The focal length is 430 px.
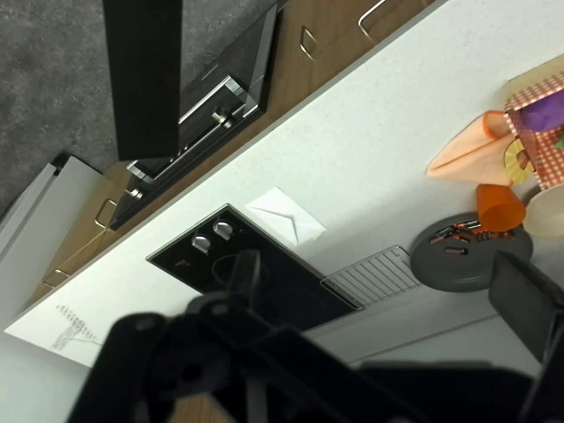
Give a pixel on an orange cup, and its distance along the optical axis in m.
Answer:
[499,208], 0.764 m

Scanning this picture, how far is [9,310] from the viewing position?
1523 millimetres

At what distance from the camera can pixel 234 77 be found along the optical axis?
3.420 ft

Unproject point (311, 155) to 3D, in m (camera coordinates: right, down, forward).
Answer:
(0.055, -0.105, 0.808)

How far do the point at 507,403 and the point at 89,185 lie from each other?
2.140 metres

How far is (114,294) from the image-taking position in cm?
119.3

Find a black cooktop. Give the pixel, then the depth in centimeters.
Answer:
[287,288], 112.6 centimeters

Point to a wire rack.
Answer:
(372, 278)

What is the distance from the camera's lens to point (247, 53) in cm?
120.1

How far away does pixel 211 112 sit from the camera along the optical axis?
102.6cm

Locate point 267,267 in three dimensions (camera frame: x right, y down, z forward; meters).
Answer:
(-0.035, 0.137, 1.062)

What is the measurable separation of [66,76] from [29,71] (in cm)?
15.0

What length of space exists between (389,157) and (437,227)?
21.5 centimetres

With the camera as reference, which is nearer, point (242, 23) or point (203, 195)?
point (203, 195)

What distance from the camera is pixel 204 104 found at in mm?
1054

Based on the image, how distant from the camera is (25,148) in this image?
6.645 ft

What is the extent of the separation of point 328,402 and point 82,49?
1862 mm

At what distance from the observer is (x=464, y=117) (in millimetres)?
724

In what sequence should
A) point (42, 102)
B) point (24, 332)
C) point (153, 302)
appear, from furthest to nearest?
point (42, 102)
point (24, 332)
point (153, 302)

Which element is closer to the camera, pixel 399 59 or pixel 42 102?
pixel 399 59
